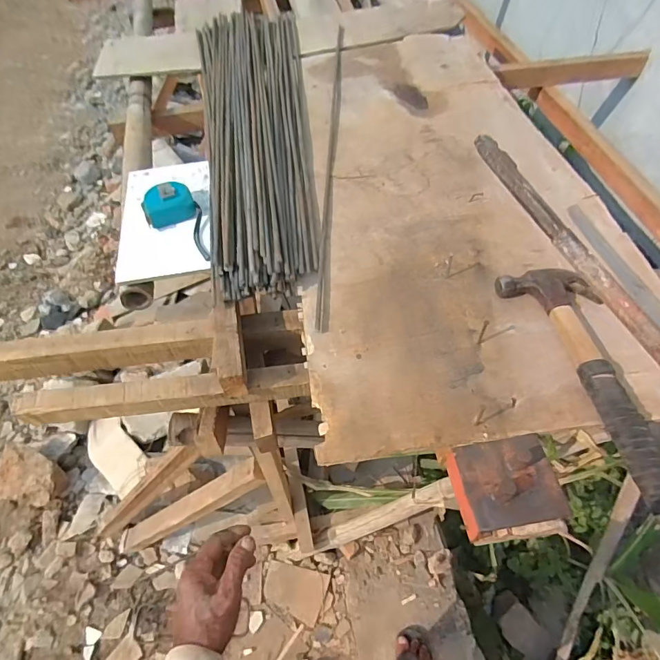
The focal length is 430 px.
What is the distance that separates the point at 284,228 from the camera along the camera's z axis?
658 millimetres

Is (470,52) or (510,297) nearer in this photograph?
(510,297)

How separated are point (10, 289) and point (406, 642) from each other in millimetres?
2204

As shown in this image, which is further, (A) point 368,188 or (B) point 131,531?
(B) point 131,531

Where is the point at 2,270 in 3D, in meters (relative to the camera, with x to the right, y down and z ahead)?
(-1.601, -0.292, 2.105)

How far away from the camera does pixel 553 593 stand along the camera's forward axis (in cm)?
156.3

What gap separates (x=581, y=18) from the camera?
1376mm

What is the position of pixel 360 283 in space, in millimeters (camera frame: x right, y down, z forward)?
(45, -68, 629)

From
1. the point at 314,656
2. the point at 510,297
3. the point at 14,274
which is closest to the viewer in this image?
the point at 510,297

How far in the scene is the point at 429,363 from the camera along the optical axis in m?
0.550

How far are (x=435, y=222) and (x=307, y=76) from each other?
0.559 m

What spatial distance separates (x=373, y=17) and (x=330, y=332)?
1.001 metres

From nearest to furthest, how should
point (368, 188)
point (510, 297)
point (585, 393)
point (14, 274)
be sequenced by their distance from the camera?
point (585, 393), point (510, 297), point (368, 188), point (14, 274)

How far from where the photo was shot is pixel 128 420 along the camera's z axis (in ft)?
4.630

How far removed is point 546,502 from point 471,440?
9.3 cm

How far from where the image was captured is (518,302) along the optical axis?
0.594 meters

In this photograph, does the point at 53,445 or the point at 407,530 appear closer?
the point at 407,530

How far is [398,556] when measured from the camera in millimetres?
1305

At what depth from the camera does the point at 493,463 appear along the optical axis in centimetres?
47.4

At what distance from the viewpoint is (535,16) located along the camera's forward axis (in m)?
1.595

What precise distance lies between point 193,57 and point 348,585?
5.140ft

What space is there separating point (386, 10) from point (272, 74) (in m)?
0.433

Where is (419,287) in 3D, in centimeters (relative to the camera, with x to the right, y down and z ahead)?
(12.8, -6.1, 61.5)
